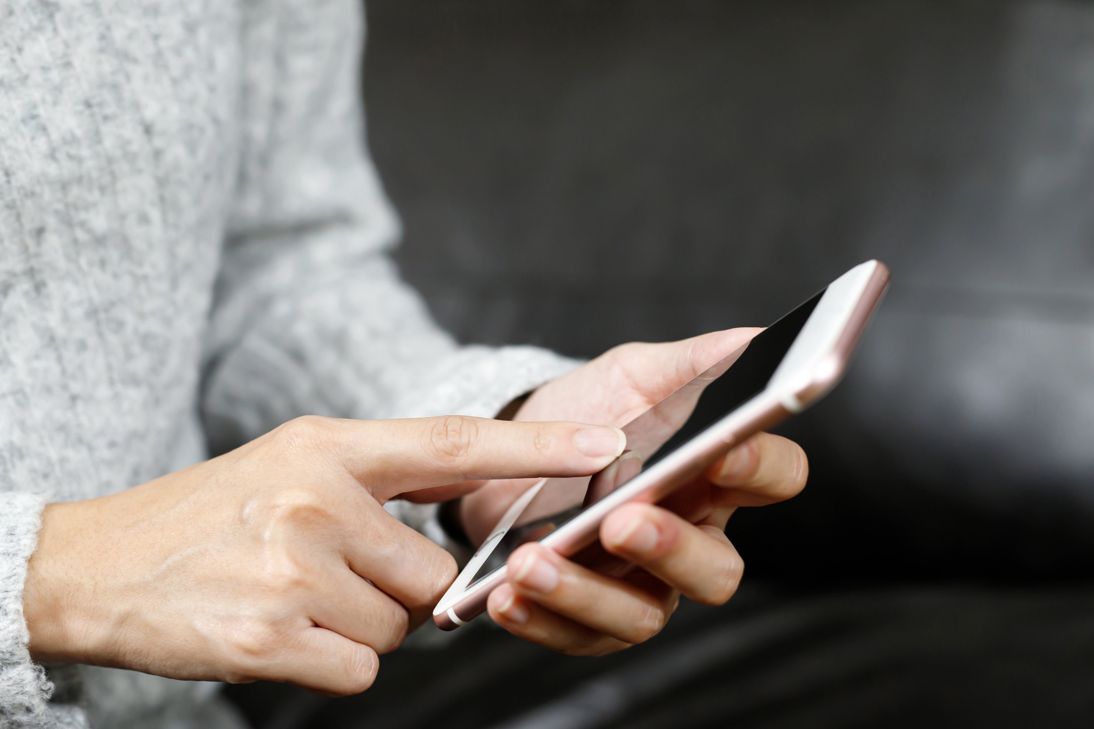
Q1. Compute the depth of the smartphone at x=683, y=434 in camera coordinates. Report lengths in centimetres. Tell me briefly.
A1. The depth of the smartphone at x=683, y=434 is 25.9 centimetres.

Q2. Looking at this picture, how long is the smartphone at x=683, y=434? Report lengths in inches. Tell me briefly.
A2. The longest measurement of the smartphone at x=683, y=434 is around 5.5 inches.

